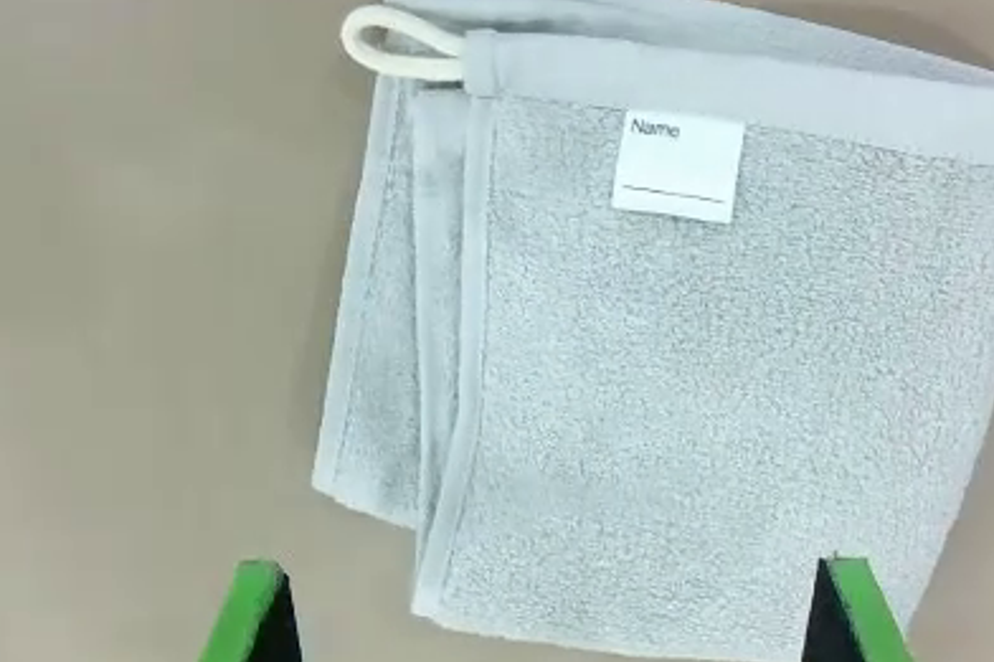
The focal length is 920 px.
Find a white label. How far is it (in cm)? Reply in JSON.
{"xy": [678, 161], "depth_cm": 23.5}
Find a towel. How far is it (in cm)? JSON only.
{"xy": [627, 417], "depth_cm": 26.0}
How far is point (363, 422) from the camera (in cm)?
28.5
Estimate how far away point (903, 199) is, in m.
0.22
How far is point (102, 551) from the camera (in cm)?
32.7
